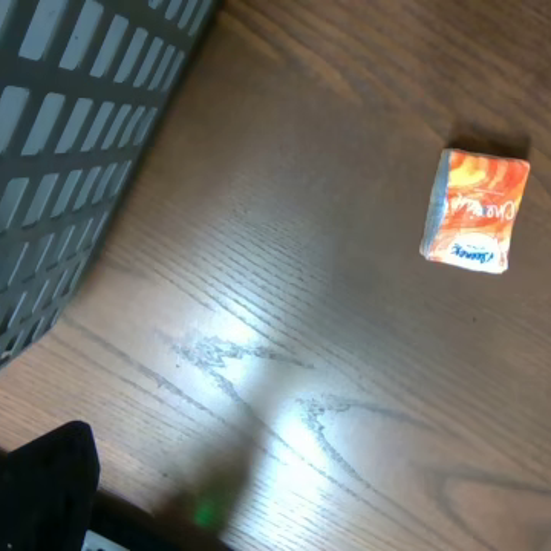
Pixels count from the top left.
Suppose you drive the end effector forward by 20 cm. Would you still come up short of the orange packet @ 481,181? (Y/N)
Y

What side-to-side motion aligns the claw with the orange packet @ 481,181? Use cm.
right: 9.6 cm

